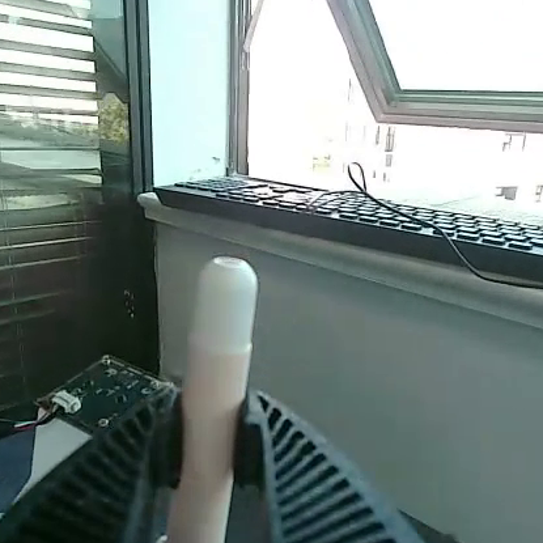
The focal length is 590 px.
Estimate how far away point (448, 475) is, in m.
0.56
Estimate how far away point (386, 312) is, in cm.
55.9
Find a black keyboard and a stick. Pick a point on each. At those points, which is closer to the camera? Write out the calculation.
Black keyboard: pixel (386, 220), depth ≈ 51.3 cm
Stick: pixel (219, 334), depth ≈ 11.4 cm
Compare the depths: 11.4 < 51.3
Closer to the camera: stick
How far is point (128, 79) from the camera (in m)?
0.74
